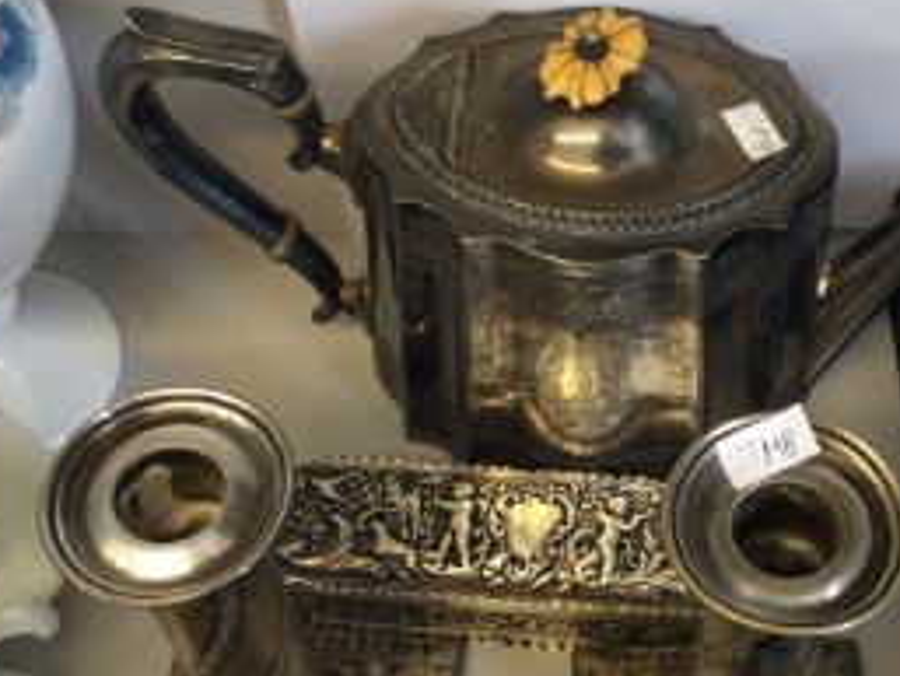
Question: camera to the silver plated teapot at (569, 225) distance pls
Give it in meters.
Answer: I'd estimate 0.505 meters.

